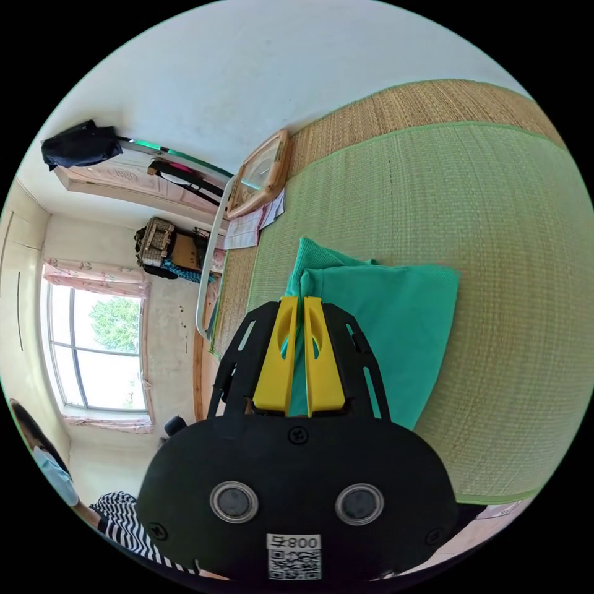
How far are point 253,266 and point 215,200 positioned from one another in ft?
2.909

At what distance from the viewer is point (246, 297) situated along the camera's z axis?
703 millimetres

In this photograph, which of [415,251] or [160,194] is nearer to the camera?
[415,251]

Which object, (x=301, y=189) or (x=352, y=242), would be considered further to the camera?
(x=301, y=189)

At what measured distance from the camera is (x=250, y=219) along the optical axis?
2.470 feet

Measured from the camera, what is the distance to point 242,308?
28.07 inches

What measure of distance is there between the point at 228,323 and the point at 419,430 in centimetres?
80.7

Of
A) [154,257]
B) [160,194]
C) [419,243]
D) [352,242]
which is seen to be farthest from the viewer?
[154,257]

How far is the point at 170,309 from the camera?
8.748 feet

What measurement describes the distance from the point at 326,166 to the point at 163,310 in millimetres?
3356

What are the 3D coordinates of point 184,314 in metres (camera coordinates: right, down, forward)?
(-2.161, 0.204, 2.843)

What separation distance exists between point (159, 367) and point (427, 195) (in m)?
3.968

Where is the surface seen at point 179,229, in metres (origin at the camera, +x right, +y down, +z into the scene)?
(-1.778, -1.087, 2.075)

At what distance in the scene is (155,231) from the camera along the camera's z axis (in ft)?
5.654

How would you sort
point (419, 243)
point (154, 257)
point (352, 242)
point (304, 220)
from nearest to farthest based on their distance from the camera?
point (419, 243) < point (352, 242) < point (304, 220) < point (154, 257)

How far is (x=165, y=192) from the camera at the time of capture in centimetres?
131.7

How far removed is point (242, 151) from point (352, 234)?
0.987 m

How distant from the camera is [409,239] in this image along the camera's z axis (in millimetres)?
307

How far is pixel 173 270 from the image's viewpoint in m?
2.189

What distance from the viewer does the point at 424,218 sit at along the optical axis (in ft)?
0.926

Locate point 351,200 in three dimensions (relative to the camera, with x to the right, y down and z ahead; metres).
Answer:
(0.140, -0.279, 0.414)

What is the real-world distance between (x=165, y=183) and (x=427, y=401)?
2.152 meters

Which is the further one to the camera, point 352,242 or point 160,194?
point 160,194
